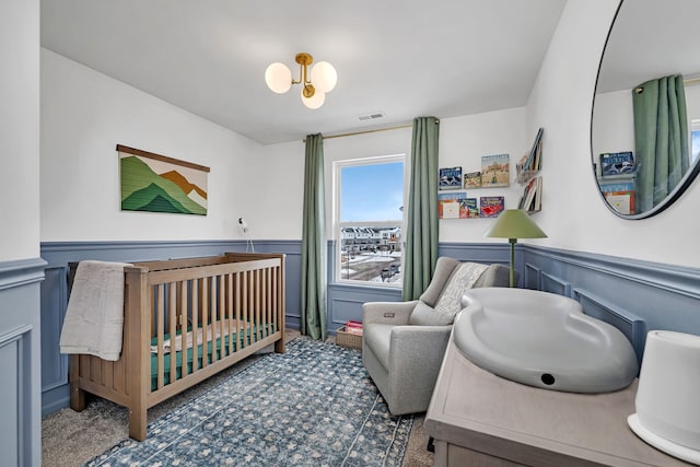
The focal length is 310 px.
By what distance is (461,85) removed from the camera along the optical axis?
2371 millimetres

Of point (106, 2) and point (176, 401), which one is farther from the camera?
point (176, 401)

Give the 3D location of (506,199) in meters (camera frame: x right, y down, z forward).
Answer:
(1.42, -0.31, 2.80)

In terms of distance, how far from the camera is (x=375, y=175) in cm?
333

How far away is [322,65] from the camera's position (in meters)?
1.67

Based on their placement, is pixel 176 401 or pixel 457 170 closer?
pixel 176 401

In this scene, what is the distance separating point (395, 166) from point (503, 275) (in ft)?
5.48

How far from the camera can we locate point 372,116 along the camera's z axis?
2936mm

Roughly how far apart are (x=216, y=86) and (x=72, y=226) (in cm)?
142

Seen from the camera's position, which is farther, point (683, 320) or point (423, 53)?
point (423, 53)

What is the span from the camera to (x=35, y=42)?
107 centimetres

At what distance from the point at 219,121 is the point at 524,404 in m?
3.37

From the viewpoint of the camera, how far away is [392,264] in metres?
3.27

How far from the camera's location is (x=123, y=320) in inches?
67.7

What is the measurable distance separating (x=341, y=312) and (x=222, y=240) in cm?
151

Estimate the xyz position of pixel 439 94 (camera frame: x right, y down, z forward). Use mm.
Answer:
(725, -1130, 2508)

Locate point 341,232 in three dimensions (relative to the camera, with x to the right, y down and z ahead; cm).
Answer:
(-9, -1, 351)

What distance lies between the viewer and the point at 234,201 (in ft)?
11.4

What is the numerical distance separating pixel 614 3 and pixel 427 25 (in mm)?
883

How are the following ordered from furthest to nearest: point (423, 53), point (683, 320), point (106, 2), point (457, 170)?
1. point (457, 170)
2. point (423, 53)
3. point (106, 2)
4. point (683, 320)

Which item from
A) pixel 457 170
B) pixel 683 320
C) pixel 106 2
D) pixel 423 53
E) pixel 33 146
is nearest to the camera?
pixel 683 320

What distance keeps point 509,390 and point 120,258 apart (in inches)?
107

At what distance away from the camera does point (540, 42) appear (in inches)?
71.5
